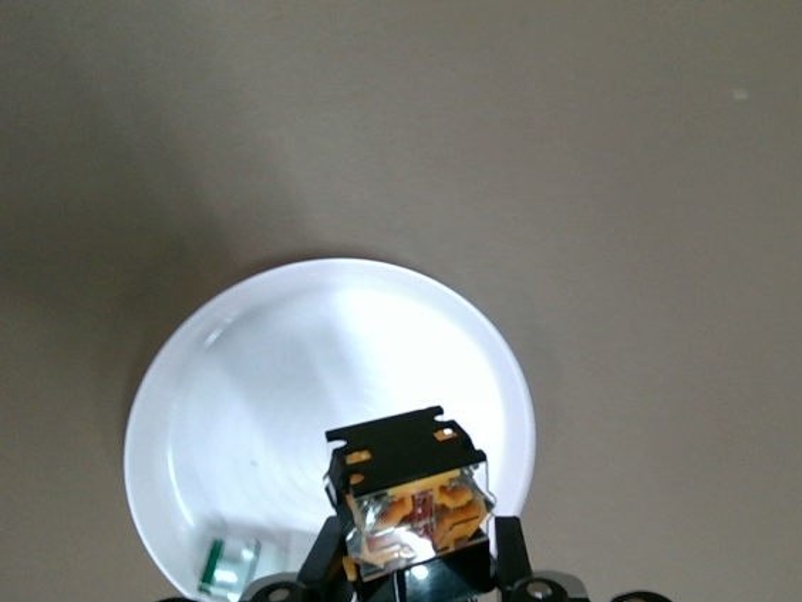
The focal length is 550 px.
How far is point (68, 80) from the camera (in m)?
0.216
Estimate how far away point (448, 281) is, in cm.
27.2
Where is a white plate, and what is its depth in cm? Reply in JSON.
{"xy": [310, 347], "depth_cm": 25.4}
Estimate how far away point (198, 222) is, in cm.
23.6
